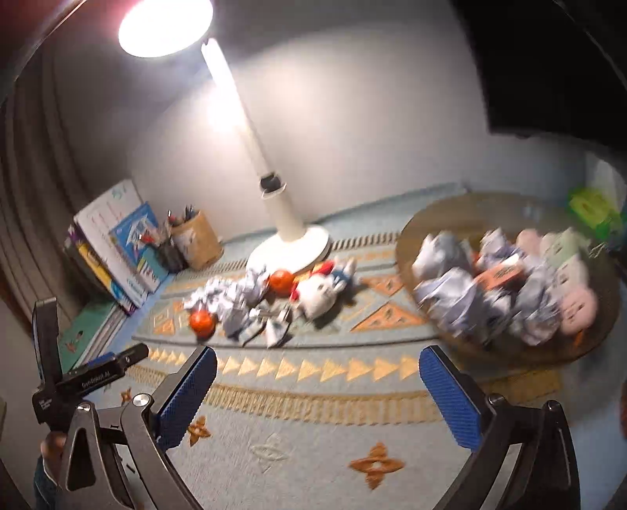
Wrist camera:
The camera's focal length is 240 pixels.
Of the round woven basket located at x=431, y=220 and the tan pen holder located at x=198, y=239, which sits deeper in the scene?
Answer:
tan pen holder
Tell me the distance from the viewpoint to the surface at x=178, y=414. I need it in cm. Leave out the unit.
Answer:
6.5
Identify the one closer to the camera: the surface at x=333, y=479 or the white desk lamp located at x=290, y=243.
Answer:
surface at x=333, y=479
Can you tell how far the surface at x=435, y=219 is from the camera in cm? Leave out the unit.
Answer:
28.5
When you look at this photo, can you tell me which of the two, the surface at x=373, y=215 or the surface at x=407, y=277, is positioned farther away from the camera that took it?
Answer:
surface at x=373, y=215
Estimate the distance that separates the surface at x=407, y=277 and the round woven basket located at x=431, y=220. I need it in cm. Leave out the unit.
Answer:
11.6
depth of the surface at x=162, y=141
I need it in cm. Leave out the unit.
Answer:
42.1
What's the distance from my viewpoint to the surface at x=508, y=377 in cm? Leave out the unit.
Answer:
15.7
